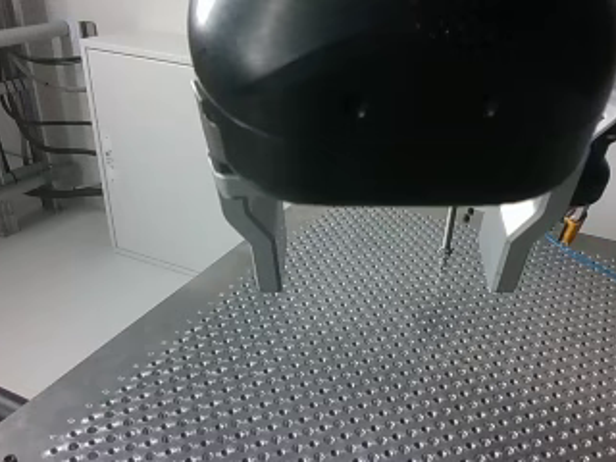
Tell me how far into the scene the surface at column 183, row 218 sits, measured from the camera.
Answer: Its depth is about 189.5 cm.
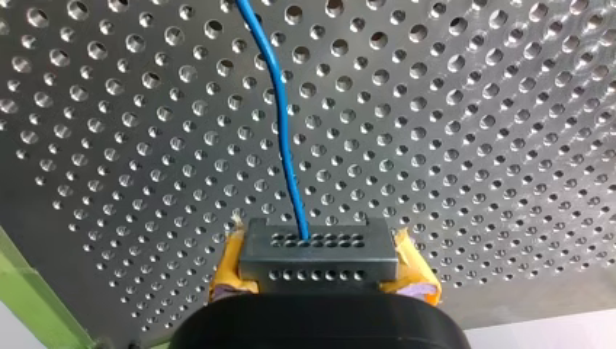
Tell me how far into the scene the surface at column 562, row 77 sits, measured from the camera.
Answer: Its depth is about 24.4 cm.
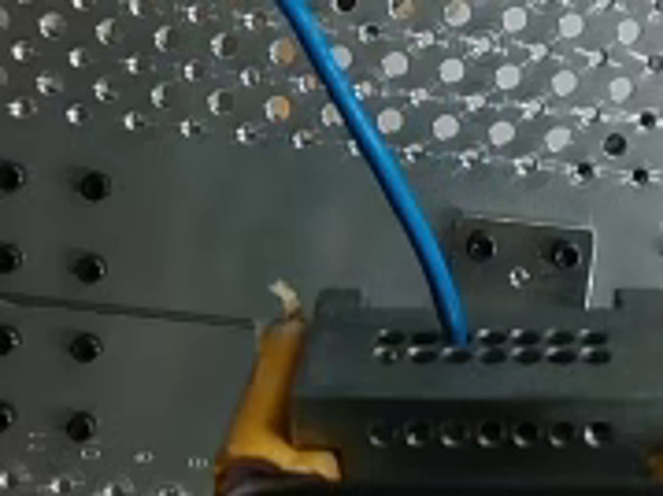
Tell me how far into the scene the surface at column 161, row 216 sits, measured from the camera.
Answer: Its depth is about 41.2 cm.
